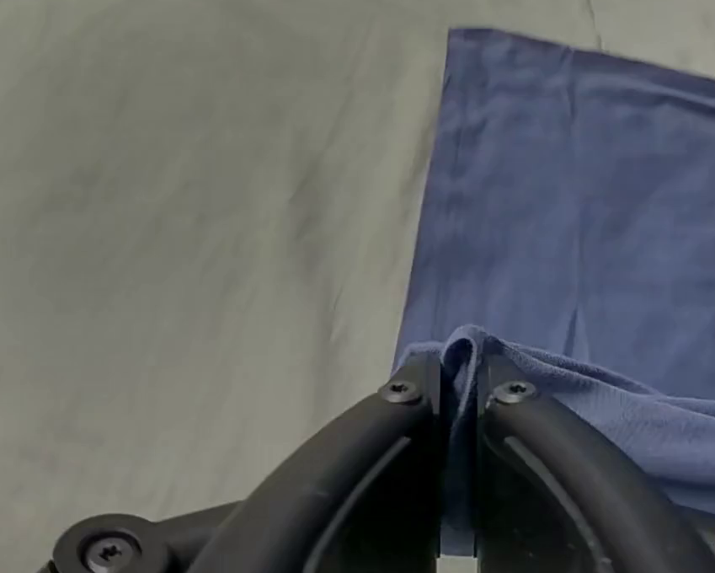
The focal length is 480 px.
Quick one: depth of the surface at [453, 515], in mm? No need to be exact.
103 mm

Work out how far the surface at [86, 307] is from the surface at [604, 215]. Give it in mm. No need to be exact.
308 mm

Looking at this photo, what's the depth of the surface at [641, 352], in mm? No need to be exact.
221 mm

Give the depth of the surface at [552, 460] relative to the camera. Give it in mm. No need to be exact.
73 mm

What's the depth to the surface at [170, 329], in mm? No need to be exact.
247 mm

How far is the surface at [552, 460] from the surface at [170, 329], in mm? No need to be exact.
216 mm

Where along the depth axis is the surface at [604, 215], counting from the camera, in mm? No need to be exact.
261 mm

